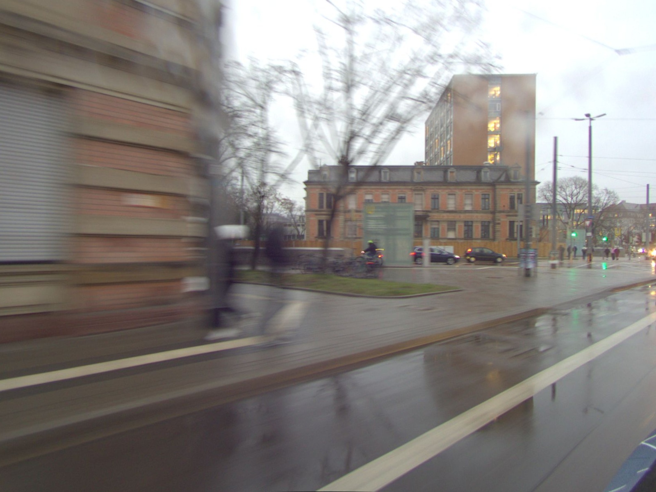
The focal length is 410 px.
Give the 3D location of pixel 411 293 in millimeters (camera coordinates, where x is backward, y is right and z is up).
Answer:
(-11530, 2351, -1288)

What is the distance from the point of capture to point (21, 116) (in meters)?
5.49

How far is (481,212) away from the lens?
208 ft

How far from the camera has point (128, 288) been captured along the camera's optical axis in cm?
620

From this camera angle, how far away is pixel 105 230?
5901 mm

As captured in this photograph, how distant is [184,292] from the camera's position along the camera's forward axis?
22.6 ft

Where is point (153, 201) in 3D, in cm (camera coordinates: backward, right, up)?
(-645, -275, 68)

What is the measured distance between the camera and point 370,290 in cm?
1222

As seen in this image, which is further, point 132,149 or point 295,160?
point 295,160

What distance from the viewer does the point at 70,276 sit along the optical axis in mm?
5735

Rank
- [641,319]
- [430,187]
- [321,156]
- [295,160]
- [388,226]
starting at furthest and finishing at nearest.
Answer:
[430,187] → [388,226] → [295,160] → [321,156] → [641,319]

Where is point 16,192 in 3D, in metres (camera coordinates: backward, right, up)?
(-5.48, -4.20, 0.70)

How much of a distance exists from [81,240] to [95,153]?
122 cm

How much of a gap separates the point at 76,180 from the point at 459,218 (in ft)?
205

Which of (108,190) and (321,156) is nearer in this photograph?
(108,190)

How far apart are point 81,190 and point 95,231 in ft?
1.93

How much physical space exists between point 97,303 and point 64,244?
0.94 m

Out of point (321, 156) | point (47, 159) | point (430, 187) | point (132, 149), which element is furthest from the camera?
point (430, 187)

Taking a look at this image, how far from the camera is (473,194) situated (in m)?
63.3

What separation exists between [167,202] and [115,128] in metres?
1.28

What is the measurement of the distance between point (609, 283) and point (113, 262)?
1720 cm

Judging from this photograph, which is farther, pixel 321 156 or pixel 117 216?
pixel 321 156

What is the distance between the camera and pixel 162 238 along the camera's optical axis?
654 centimetres
